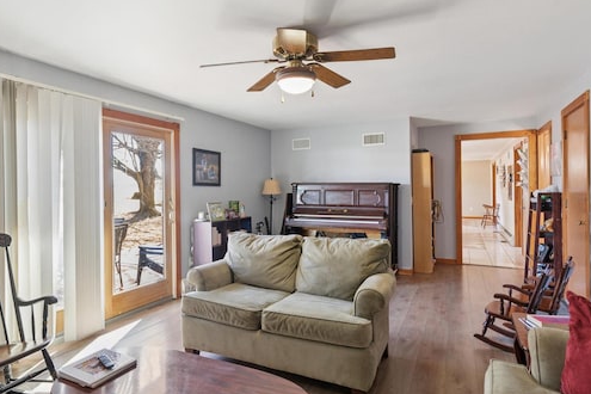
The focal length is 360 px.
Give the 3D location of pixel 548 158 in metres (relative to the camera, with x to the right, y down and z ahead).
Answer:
(3.26, -0.51, 4.90)

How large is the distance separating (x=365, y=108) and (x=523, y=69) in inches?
72.1

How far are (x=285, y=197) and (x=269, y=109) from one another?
1.96 m

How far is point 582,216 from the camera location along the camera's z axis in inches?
141

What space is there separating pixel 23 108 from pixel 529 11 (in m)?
3.62

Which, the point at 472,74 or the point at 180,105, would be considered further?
the point at 180,105

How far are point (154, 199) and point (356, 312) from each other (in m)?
2.83

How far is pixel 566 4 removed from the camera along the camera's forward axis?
2231 mm

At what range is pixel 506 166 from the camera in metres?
9.74

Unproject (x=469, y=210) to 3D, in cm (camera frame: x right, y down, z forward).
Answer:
(641, 50, 1384)

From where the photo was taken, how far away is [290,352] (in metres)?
2.37

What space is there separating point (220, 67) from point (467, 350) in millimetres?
3123

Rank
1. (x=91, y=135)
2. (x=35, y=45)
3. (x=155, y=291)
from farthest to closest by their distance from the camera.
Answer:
1. (x=155, y=291)
2. (x=91, y=135)
3. (x=35, y=45)

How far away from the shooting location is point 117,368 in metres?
1.72

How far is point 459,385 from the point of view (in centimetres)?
246

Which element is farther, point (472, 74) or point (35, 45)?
point (472, 74)

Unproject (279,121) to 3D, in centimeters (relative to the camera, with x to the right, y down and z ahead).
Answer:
(-26, -118, 562)

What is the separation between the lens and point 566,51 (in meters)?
2.99

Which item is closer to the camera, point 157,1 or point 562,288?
point 157,1

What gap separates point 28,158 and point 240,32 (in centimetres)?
195

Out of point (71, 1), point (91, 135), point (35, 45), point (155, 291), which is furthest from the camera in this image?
point (155, 291)

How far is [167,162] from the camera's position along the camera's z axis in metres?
4.30

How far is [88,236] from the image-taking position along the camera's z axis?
10.5ft
